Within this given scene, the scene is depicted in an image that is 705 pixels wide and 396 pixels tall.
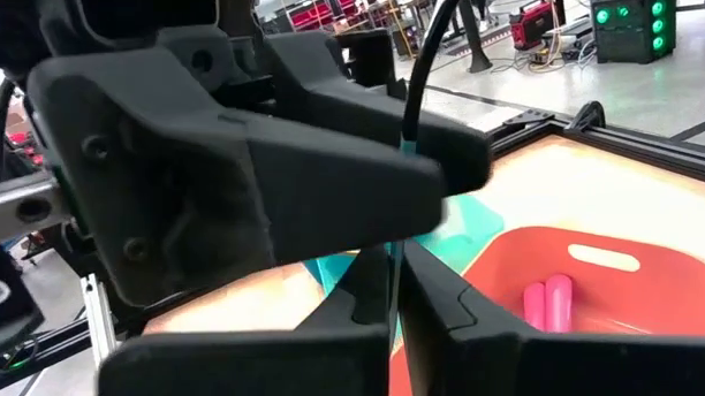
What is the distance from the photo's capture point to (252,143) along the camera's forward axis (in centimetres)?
7.5

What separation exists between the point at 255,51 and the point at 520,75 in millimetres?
4177

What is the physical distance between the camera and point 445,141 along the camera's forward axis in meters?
0.08

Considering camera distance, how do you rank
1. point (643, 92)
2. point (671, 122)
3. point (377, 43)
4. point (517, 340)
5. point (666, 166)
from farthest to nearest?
point (643, 92) > point (671, 122) > point (666, 166) > point (377, 43) > point (517, 340)

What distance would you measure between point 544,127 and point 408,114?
60.6 centimetres

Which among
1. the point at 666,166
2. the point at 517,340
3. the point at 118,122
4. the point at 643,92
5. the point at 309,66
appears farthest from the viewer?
the point at 643,92

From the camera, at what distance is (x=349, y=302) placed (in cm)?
6.8

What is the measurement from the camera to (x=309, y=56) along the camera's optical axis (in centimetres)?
11.9

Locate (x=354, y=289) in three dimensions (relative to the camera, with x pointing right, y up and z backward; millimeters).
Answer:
(0, -18, -73)

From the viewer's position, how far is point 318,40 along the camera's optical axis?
0.415 ft

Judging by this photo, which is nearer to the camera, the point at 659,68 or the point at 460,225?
the point at 460,225

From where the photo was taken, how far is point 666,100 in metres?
2.23

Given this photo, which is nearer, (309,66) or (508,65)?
(309,66)

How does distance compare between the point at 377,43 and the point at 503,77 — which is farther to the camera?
the point at 503,77

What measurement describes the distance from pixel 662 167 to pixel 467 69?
4.60 metres

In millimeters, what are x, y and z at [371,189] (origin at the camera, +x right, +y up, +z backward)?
(3, 2, -70)

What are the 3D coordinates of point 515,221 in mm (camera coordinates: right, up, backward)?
(198, -29, -454)

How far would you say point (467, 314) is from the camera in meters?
0.06

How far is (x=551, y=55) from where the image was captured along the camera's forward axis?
3696mm

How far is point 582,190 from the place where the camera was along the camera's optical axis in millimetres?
453

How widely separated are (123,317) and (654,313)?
0.64 meters

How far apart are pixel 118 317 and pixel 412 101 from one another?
621mm

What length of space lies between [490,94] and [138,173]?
3.89 meters
